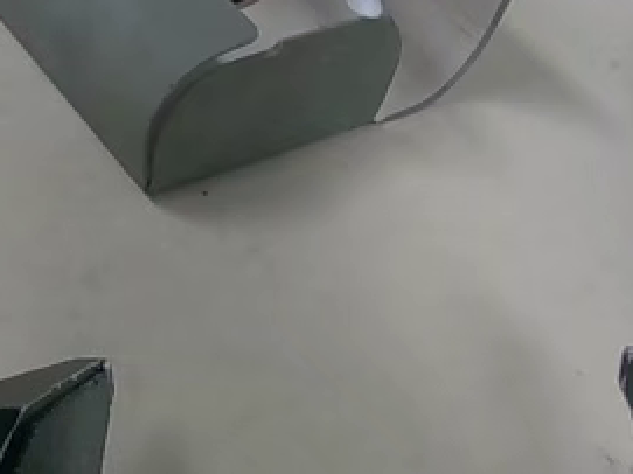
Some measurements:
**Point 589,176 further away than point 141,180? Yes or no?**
yes

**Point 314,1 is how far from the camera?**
205 mm

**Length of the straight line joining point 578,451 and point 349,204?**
58 mm

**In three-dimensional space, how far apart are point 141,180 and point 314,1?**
73 mm

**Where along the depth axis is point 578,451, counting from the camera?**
146 mm

